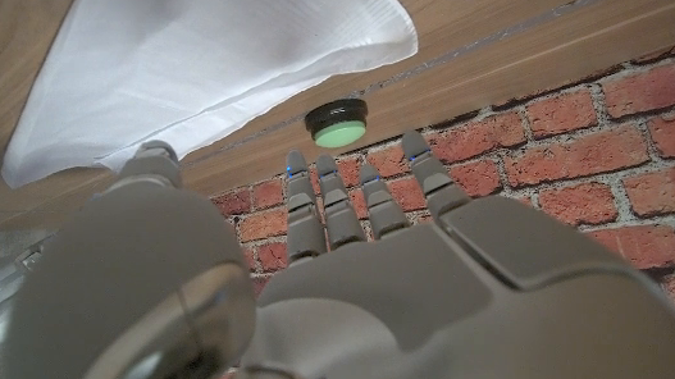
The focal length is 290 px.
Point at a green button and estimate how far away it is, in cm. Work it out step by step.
Pixel: (345, 132)
Edges: (315, 142), (364, 127)
Span in pixels = sqrt((364 - 315)^2 + (142 - 127)^2) = 51 px
Physical span: about 6.7 cm
Depth = focal length * physical span / span in pixels = 290 * 6.7 / 51 = 38.1 cm
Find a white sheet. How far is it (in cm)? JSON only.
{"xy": [217, 19], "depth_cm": 18.7}
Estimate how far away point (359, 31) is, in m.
0.226
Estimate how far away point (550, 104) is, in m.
0.484
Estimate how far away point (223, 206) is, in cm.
76.9
